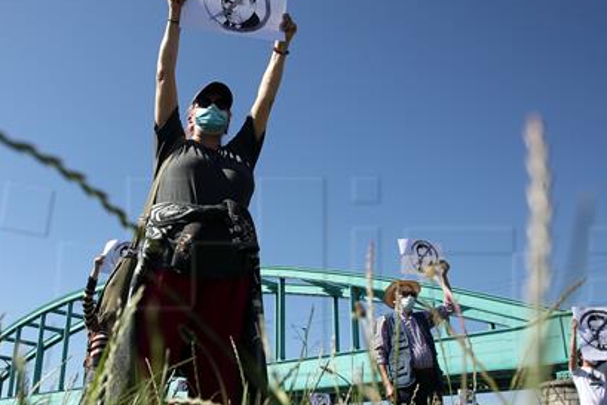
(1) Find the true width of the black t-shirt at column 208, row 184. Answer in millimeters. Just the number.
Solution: 410
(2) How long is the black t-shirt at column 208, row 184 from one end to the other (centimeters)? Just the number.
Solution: 70.3
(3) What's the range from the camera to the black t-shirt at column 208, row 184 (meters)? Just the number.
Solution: 2.917
